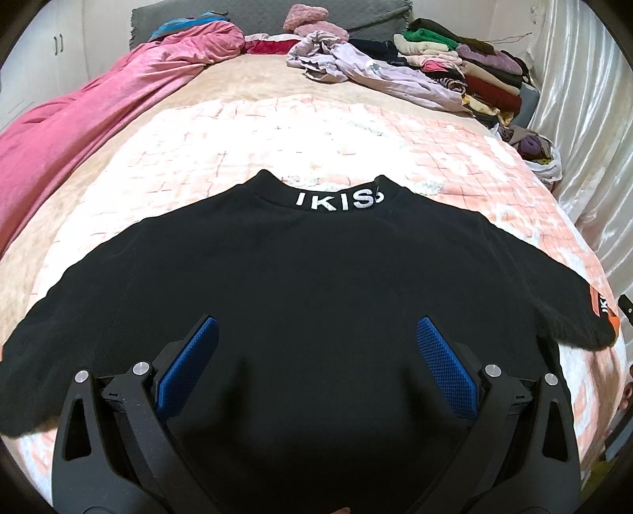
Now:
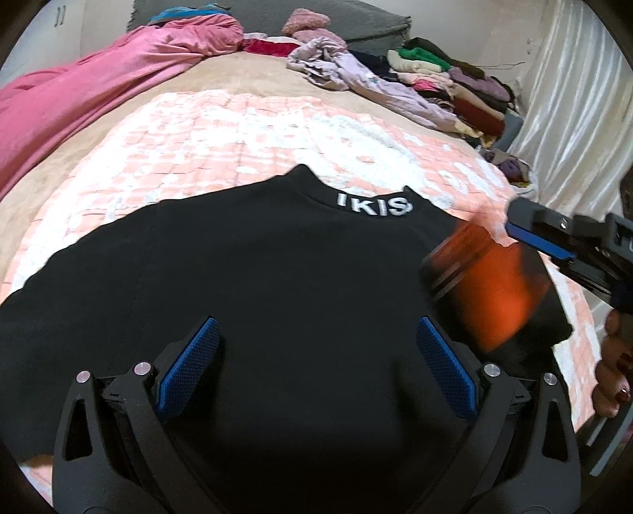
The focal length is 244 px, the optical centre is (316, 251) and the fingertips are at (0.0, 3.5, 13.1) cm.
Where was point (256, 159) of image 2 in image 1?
[233, 167]
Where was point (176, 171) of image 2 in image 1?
[164, 188]
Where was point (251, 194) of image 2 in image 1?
[214, 204]
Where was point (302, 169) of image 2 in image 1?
[263, 174]
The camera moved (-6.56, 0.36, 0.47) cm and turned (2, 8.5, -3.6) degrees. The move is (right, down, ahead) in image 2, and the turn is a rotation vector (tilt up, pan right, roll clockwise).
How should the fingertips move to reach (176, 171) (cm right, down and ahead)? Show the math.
Match in image 1: (164, 188)
Lens distortion: too large to triangulate
Depth by eye: about 21.1 cm
Right of the camera: about -14.5 cm
Down from the camera: about -8.3 cm
Offset = (right, down, depth) - fingertips = (-14.5, -8.3, 21.1) - (0.0, 3.5, 13.1) = (-14.5, -11.8, 8.0) cm
Between the fingers? no
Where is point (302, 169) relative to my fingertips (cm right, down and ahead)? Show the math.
Match in image 1: (263, 174)
Lens distortion: small
With the camera's turn undone = (263, 174) rotated by (-2, -8.5, 3.6) degrees = (229, 176)
Shift in x = 229 - 302 = -73 px
Pixels from centre = 229 - 316 = -87 px
Depth = (focal length * move right - pixels from centre * move ahead) / shift = (244 * (-6.56) - (-87) * 0.47) / (-73) = (-1600.64 - (-40.89)) / (-73) = -1559.75 / (-73) = 21.4 cm
Right of the camera: about -1.3 cm
Down from the camera: about -7.5 cm
Offset = (right, down, depth) - fingertips = (-1.3, -7.5, 21.4) - (0.0, 3.5, 13.1) = (-1.3, -11.0, 8.3) cm
Between the fingers? no
